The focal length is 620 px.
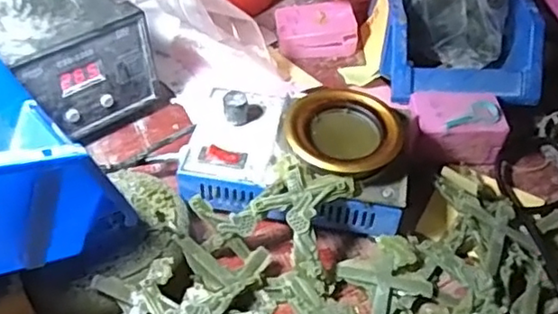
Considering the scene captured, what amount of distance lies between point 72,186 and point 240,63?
255 mm

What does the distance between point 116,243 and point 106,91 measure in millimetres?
135

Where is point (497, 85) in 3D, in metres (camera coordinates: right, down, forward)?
(0.176, -0.057, 0.489)

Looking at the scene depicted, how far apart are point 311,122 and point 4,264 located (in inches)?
8.26

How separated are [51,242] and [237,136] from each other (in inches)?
5.81

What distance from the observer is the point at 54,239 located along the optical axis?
13.06 inches

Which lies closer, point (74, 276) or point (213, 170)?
point (74, 276)

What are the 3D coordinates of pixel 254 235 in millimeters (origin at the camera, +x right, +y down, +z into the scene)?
(-16, 54, 422)

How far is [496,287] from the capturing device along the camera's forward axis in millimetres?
374

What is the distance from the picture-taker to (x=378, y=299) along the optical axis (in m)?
0.383

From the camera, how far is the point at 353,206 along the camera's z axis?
0.398m

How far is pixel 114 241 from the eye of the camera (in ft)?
1.230

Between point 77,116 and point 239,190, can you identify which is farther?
point 77,116

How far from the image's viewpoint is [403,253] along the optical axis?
1.305ft

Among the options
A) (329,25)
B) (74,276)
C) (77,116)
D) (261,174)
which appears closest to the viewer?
(74,276)

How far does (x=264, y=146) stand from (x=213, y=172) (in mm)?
41

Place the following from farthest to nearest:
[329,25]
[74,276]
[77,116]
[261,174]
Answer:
[329,25] > [77,116] > [261,174] > [74,276]

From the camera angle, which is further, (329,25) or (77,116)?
(329,25)

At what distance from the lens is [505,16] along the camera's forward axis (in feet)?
1.687

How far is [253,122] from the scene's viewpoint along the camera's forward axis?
0.441 metres

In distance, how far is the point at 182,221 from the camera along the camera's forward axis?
39.3 centimetres

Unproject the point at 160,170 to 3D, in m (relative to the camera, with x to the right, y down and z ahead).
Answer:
(-0.088, 0.010, 0.459)

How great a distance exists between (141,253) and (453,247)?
0.203 meters
